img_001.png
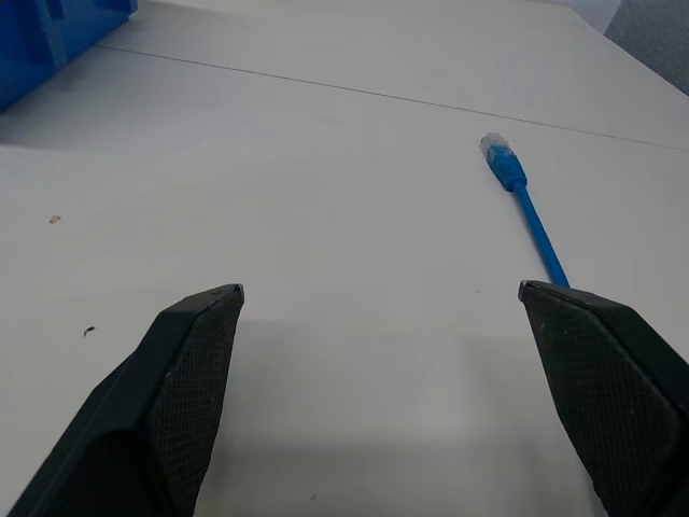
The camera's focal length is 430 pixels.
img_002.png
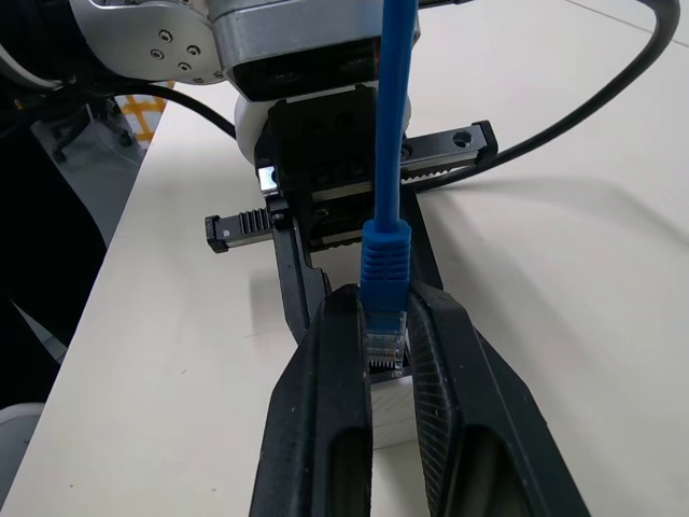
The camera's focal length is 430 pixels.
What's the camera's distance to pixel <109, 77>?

19.1 cm

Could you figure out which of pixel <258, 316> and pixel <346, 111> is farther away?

Pixel <258, 316>

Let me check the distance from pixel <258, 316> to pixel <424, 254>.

8.7 cm

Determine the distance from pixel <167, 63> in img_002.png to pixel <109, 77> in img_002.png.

3.3 cm

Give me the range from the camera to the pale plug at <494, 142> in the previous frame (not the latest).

22.5 cm

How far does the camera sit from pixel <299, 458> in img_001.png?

9.7 cm

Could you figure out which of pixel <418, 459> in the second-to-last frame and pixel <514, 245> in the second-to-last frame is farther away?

Pixel <514, 245> in the second-to-last frame

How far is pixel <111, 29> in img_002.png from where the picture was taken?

16.7 cm

